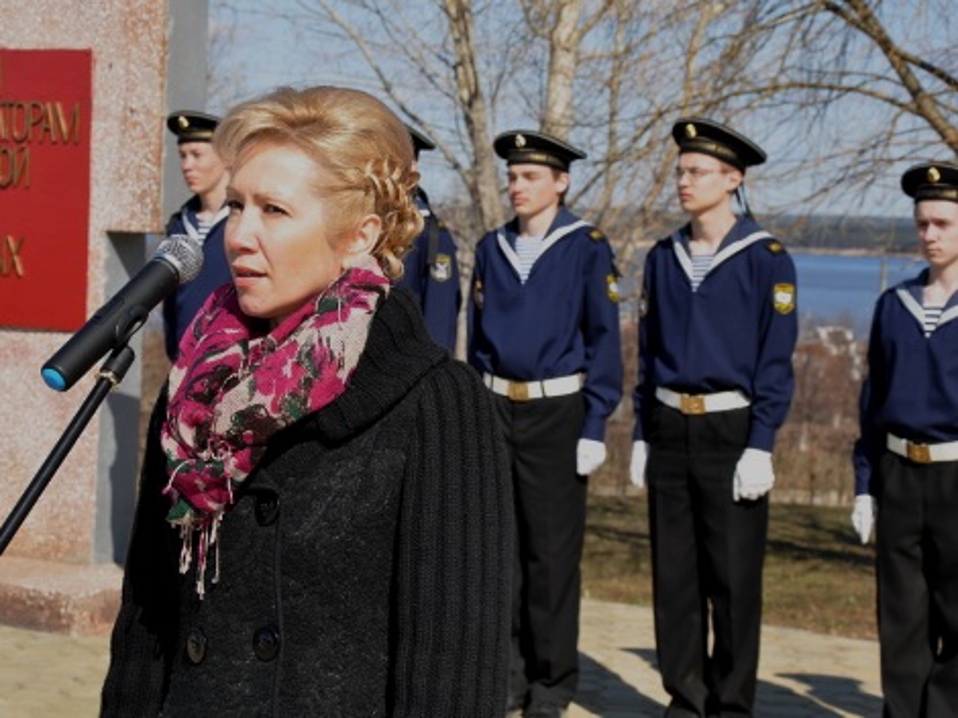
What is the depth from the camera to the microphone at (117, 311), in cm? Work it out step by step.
Edge pixels: (196, 241), (52, 390)
Real span across the line of sight ≈ 26.7 cm
Span in the image = √((196 - 52)² + (390 - 241)²) = 207 px
Focal length ≈ 1980 px
Depth = focal length · real span / span in the image = 1980 · 26.7 / 207 = 255.4 cm
